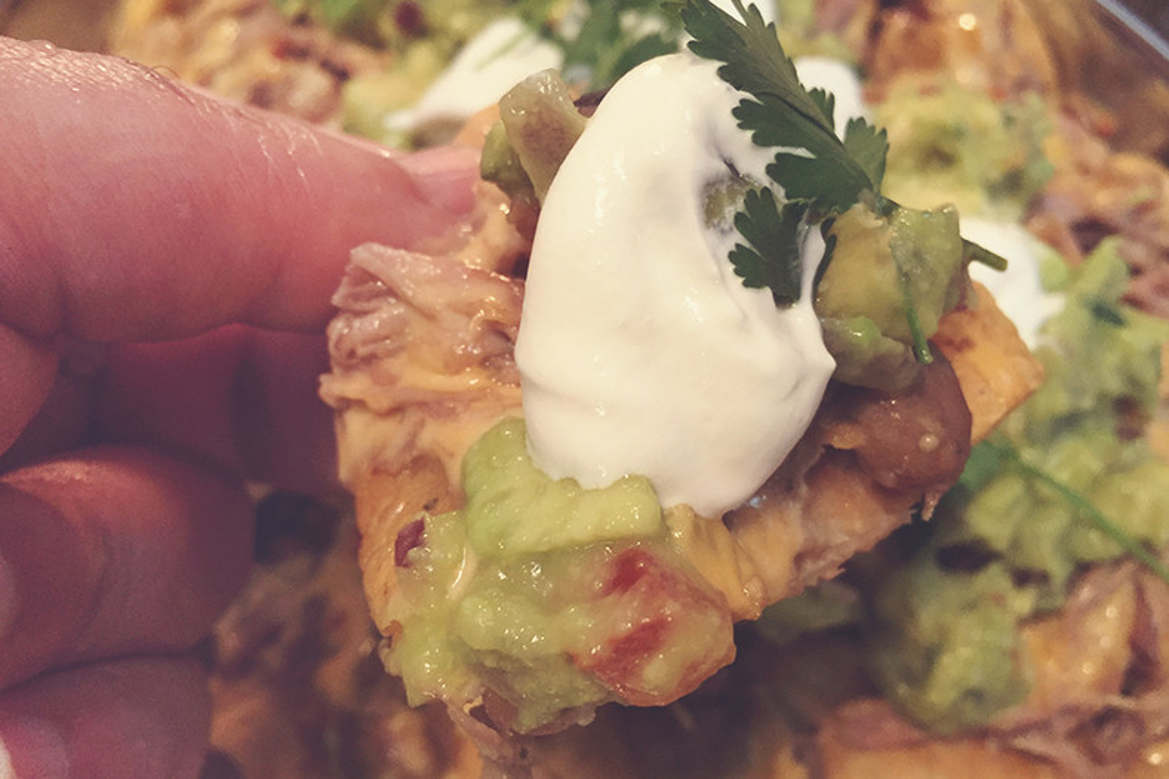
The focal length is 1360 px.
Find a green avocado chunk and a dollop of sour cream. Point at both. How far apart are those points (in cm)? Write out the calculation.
Green avocado chunk: at (545, 501), depth ≈ 10.6 cm
Dollop of sour cream: at (663, 307), depth ≈ 10.3 cm
Offset in the image plane ≈ 1.7 cm
Depth offset = 10.6 - 10.3 = 0.3 cm
Total distance = √(offset in the image plane² + depth offset²) = √(1.7² + 0.3²) = 1.7 cm
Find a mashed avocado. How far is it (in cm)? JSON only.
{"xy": [547, 594], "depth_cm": 10.5}
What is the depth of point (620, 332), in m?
0.10
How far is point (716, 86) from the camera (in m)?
0.11
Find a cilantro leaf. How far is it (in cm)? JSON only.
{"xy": [769, 245], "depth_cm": 10.5}
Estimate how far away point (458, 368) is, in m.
0.12
